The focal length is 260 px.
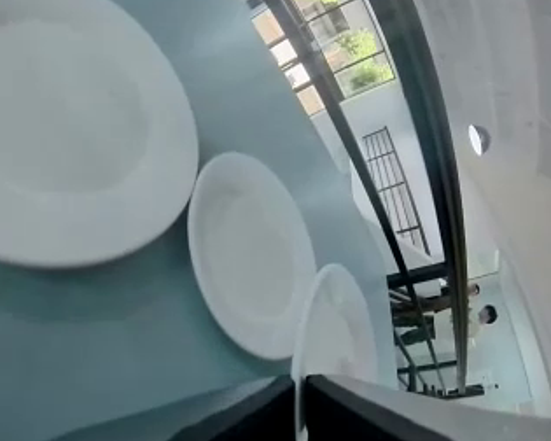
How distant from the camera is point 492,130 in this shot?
15.350ft

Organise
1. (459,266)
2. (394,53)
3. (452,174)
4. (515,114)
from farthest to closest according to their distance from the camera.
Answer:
(515,114), (459,266), (452,174), (394,53)

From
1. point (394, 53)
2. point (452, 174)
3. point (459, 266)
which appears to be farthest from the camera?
point (459, 266)

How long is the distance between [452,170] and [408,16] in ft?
1.28

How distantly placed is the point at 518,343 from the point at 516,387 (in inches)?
34.78

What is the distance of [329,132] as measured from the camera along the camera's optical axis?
7.61 m

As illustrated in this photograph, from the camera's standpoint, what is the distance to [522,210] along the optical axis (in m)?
3.59

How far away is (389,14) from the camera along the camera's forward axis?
42.7 centimetres

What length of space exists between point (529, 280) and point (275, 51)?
8036 mm

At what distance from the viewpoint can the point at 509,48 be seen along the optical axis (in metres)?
3.10

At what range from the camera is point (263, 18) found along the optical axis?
20.851 feet

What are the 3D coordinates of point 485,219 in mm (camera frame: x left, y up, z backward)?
(-3765, 99, -3988)

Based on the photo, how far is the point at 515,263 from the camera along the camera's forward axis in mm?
3139

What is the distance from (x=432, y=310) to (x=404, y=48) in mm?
4231

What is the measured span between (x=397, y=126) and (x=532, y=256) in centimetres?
546.4

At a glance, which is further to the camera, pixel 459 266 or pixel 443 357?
pixel 443 357

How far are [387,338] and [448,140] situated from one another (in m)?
0.51

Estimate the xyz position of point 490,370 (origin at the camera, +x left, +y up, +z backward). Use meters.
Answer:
(-4.202, -2.850, -3.739)

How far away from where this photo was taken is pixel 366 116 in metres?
7.42

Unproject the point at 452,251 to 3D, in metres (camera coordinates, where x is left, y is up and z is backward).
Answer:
(-0.609, -0.096, -0.801)

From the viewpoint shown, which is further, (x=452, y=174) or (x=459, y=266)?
(x=459, y=266)

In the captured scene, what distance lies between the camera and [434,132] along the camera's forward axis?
0.56 meters
